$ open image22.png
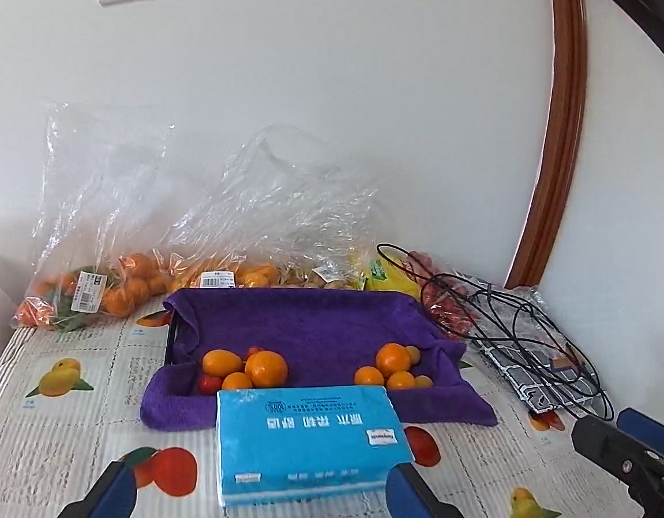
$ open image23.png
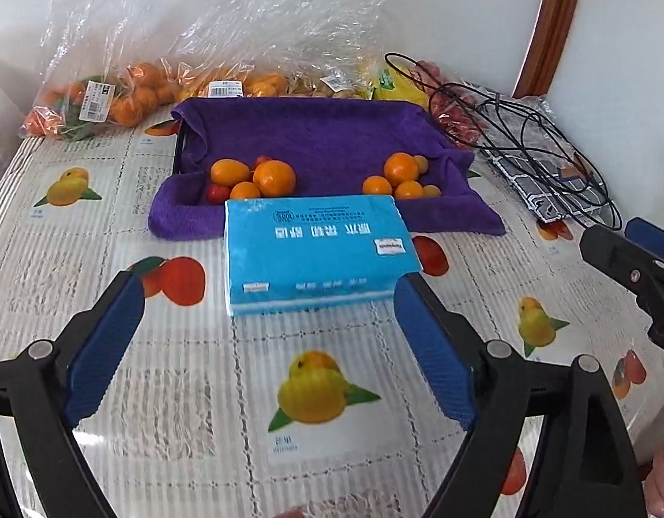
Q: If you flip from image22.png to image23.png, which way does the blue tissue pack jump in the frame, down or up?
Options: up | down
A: up
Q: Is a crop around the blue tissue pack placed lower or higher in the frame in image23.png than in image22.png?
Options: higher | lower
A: higher
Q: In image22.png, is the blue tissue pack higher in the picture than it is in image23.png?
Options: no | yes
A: no
